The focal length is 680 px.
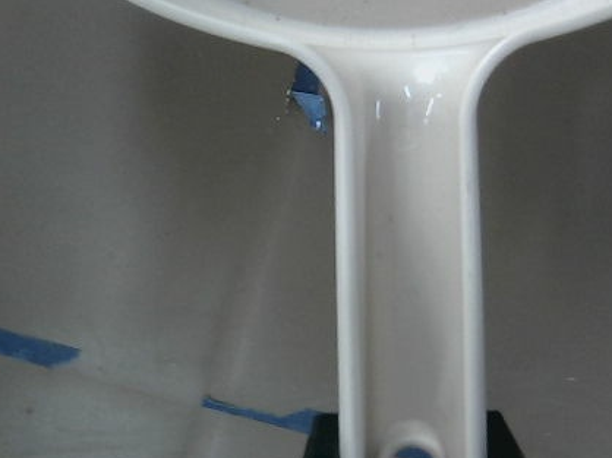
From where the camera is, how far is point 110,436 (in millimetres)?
291

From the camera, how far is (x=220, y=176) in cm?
27.8

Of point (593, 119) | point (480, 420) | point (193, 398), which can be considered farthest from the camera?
point (193, 398)

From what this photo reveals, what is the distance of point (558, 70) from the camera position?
26.4 cm

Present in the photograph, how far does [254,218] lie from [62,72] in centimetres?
9.6

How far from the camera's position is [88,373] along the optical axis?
289mm

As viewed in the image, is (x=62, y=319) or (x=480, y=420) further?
(x=62, y=319)

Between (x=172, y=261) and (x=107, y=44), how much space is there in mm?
90

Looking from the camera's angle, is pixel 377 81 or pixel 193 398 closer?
pixel 377 81

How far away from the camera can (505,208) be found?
271mm

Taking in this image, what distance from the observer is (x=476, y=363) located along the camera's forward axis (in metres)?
0.14

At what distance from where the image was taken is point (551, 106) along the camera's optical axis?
266 mm

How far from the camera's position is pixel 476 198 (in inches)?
5.59

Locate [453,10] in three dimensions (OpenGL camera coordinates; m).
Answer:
(0.043, 0.064, -0.197)

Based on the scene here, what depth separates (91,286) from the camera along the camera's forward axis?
286mm

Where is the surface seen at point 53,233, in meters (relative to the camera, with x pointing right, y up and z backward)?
(-0.102, -0.002, -0.285)

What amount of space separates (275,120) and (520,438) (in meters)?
0.17

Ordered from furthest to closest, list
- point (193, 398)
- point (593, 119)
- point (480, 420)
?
1. point (193, 398)
2. point (593, 119)
3. point (480, 420)

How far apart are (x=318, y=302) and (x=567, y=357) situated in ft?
0.34

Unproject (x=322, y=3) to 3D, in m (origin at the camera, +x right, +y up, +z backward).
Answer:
(0.005, 0.067, -0.202)

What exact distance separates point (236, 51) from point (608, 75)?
0.15m

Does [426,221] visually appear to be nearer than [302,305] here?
Yes

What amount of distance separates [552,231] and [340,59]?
0.521ft
